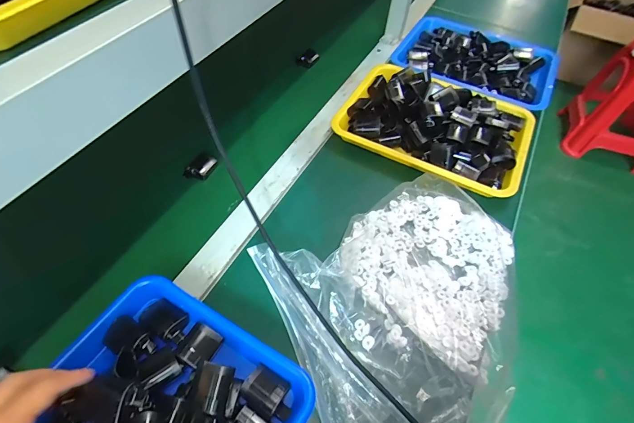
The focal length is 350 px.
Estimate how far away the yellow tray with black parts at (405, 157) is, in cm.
65.7
